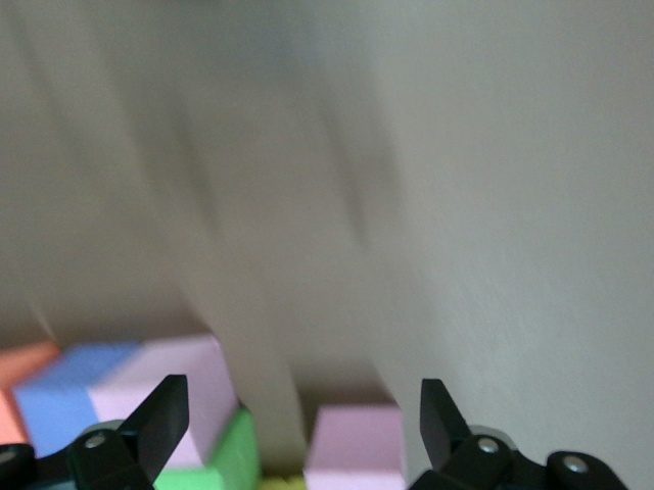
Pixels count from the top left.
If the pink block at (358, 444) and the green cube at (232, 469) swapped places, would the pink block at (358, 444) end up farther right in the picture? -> no
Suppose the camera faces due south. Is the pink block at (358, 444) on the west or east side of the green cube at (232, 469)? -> west
